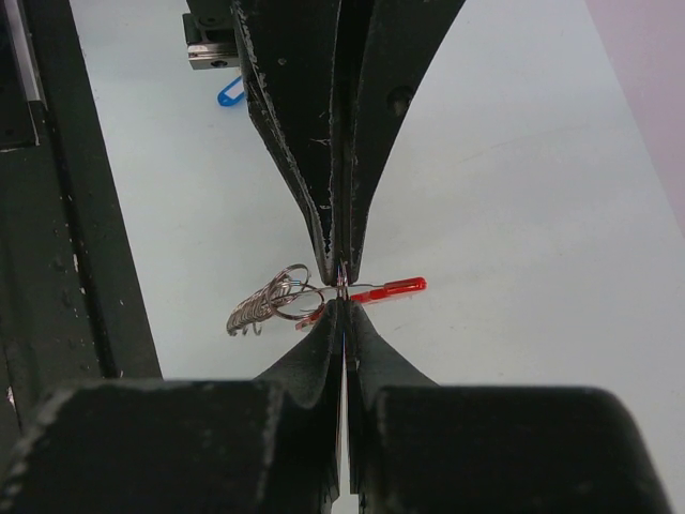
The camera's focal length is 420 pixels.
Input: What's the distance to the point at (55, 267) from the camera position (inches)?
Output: 13.5 inches
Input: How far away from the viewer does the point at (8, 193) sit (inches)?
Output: 13.5 inches
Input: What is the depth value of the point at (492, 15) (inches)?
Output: 22.2 inches
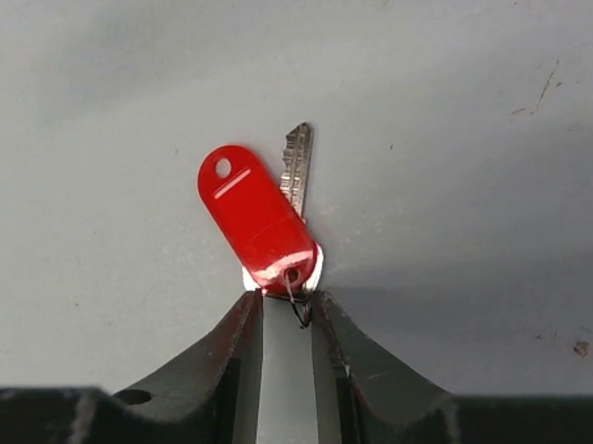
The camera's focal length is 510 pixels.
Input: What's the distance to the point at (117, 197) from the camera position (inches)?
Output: 6.6 inches
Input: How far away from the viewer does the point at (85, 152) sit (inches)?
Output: 6.7 inches
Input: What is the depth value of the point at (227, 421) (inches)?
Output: 2.9 inches
